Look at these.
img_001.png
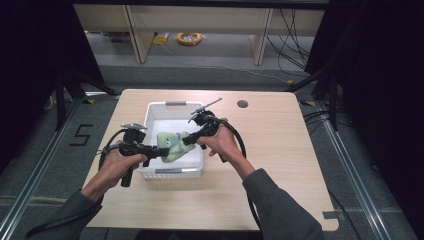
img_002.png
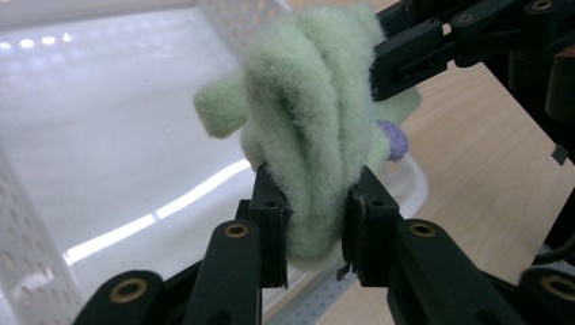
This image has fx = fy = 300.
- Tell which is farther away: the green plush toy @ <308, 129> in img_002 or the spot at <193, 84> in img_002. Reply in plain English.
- Of the pair the green plush toy @ <308, 129> in img_002 and the spot at <193, 84> in img_002, the one farther out is the spot at <193, 84> in img_002.
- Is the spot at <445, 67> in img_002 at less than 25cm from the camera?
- Yes
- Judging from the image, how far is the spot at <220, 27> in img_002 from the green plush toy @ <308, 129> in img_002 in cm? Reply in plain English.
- The distance from the spot at <220, 27> in img_002 to the green plush toy @ <308, 129> in img_002 is 25.6cm.
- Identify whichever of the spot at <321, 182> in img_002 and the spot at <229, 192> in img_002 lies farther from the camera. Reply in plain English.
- Depth comparison of the spot at <321, 182> in img_002 and the spot at <229, 192> in img_002: the farther is the spot at <229, 192> in img_002.
